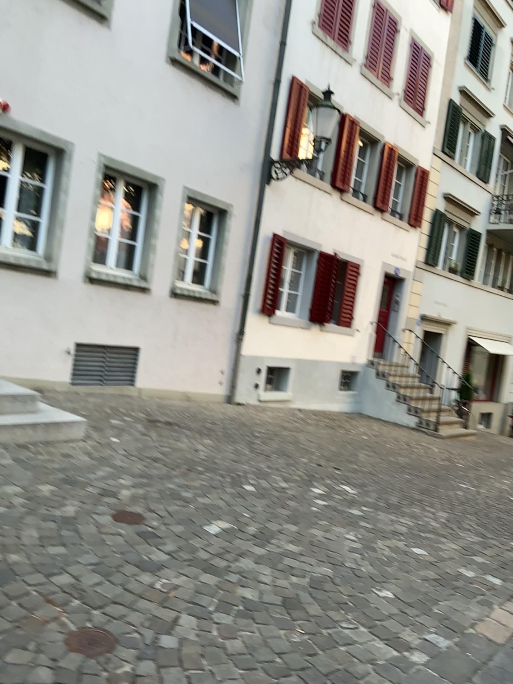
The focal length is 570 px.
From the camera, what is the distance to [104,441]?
4.83 m

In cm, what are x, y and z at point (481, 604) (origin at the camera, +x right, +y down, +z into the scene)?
(123, 147, 313)

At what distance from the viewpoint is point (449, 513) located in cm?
486

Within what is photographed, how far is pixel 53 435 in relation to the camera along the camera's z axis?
15.0ft

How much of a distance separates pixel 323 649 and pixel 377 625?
1.33 feet

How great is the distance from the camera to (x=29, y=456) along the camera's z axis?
393 cm

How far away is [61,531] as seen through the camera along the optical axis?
2.90 metres

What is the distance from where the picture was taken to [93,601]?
2.34 metres

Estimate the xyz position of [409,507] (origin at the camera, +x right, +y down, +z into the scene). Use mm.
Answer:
(1280, 1446, 4777)

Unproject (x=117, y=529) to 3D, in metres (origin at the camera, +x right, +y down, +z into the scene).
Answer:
(-0.74, 1.05, 3.09)

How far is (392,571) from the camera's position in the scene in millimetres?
3303

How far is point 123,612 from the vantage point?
2.30 m

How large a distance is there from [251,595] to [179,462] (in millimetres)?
2169

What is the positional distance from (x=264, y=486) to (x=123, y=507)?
1.44m

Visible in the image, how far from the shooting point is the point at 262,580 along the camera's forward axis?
2.84 m
